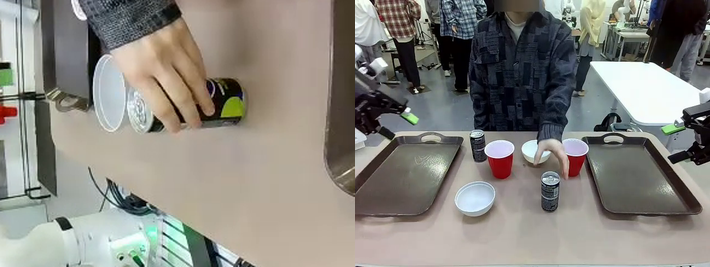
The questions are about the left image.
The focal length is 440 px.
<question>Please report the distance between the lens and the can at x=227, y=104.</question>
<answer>44 centimeters</answer>
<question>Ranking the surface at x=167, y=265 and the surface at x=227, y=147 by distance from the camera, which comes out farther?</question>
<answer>the surface at x=167, y=265</answer>
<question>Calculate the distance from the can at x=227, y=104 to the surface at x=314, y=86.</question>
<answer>10 centimeters</answer>
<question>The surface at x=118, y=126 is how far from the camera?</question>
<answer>64 centimeters</answer>
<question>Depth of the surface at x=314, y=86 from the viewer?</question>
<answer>38 centimeters</answer>
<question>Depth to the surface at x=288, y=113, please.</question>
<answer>41 centimeters</answer>
